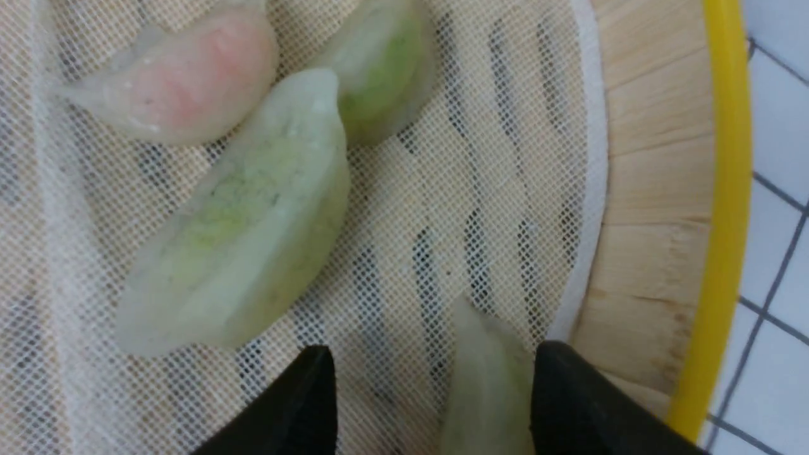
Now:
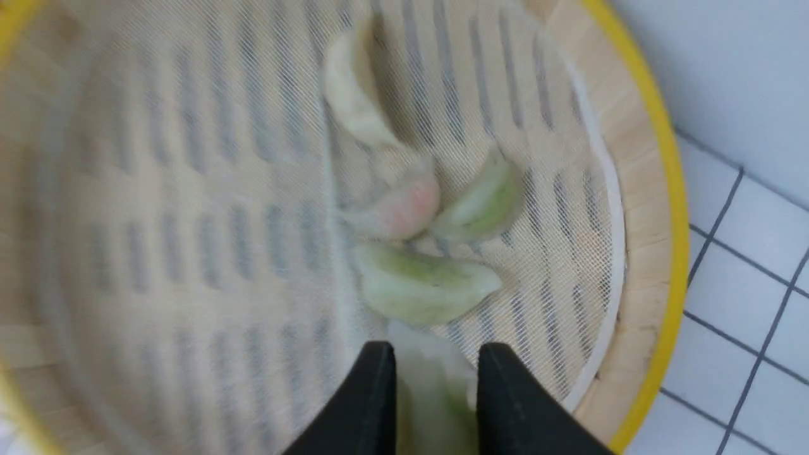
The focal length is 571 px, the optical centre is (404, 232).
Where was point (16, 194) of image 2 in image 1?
out of view
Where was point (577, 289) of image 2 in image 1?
[529, 224]
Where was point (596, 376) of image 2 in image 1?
hidden
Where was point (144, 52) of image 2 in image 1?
out of view
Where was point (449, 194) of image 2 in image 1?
[297, 53]
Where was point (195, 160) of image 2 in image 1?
out of view
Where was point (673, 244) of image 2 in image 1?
[718, 144]
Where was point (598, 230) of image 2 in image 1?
[563, 122]
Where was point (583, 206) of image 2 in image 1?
[540, 79]
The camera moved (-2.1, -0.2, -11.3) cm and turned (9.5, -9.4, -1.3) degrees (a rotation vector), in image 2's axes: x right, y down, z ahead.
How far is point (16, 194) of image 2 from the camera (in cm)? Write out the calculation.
Match in image 1: out of view, so can't triangulate
Depth ≈ 22.7 cm
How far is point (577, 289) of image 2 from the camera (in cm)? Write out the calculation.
Match in image 1: (529, 224)
Lens distortion: small
With the camera's turn undone = (529, 224) rotated by (-9.5, 9.4, 1.3) degrees = (633, 326)
Shift in x = 633 - 577 = 56 px
Pixels from centre = 633 - 404 = 229 px
Depth = (focal length · move right - pixels from centre · move ahead) / shift = (571 · (-2.1) - 229 · (-11.3)) / 56 = (-1199.1 - (-2587.7)) / 56 = 1388.6 / 56 = 24.8 cm
